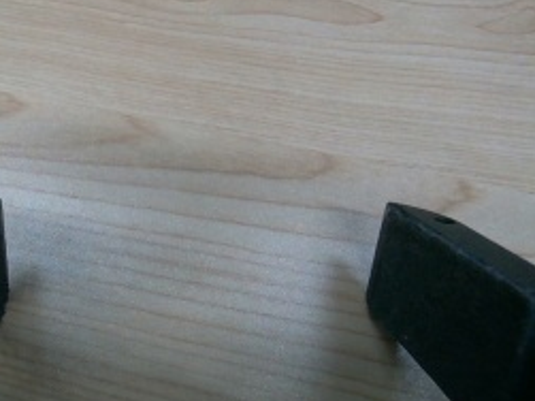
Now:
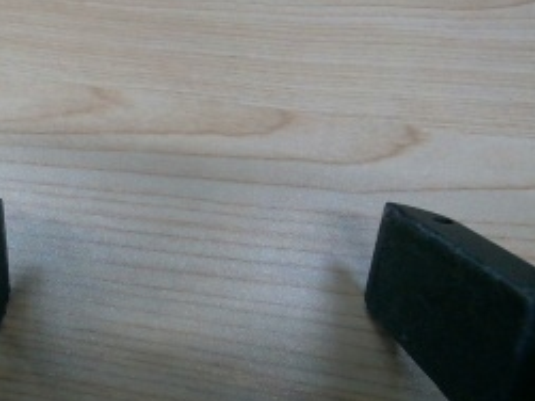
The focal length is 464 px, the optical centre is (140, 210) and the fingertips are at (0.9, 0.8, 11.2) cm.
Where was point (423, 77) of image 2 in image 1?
[480, 127]
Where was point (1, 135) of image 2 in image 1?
[30, 161]
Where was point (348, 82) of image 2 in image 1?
[399, 127]
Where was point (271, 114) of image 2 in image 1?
[314, 157]
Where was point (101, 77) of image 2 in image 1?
[137, 106]
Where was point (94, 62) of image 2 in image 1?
[131, 89]
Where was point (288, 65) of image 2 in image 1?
[335, 104]
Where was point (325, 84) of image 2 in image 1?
[373, 128]
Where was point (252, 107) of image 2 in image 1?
[294, 149]
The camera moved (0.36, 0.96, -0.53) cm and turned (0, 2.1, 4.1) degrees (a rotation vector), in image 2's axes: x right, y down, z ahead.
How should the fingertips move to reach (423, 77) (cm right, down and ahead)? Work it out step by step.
Match in image 1: (480, 127)
Lens distortion: small
Corrected for the turn = (480, 127) rotated by (0, -2.1, -4.1) degrees = (448, 106)
Shift in y = 106 - 77 = 29 px
Pixels from centre = 106 - 210 = -104 px
Depth = (focal length × move down - pixels from centre × move ahead) / shift = (464 × 0.96 - (-104) × (-0.53)) / 29 = (445.44 - 55.12) / 29 = 390.32 / 29 = 13.5 cm
Right of the camera = (x - centre x) × depth / focal length = (423 - 140) × 13.5 / 464 = 8.2 cm
Down from the camera = (y - centre y) × depth / focal length = (77 - 210) × 13.5 / 464 = -3.9 cm
Offset = (right, down, depth) - fingertips = (8.2, -3.9, 13.5) - (0.9, 0.8, 11.2) = (7.3, -4.7, 2.3) cm
If I closed now, would that point be between the fingertips? no
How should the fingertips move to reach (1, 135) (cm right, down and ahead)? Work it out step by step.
Match in image 1: (30, 161)
Lens distortion: small
Corrected for the turn = (30, 161) rotated by (0, -2.1, -4.1) degrees = (9, 169)
Shift in y = 169 - 135 = 34 px
Pixels from centre = 169 - 210 = -41 px
Depth = (focal length × move down - pixels from centre × move ahead) / shift = (464 × 0.96 - (-41) × (-0.53)) / 34 = (445.44 - 21.73) / 34 = 423.71 / 34 = 12.5 cm
Right of the camera = (x - centre x) × depth / focal length = (1 - 140) × 12.5 / 464 = -3.7 cm
Down from the camera = (y - centre y) × depth / focal length = (135 - 210) × 12.5 / 464 = -2.0 cm
Offset = (right, down, depth) - fingertips = (-3.7, -2.0, 12.5) - (0.9, 0.8, 11.2) = (-4.6, -2.8, 1.3) cm
If I closed now, would that point be between the fingertips? no
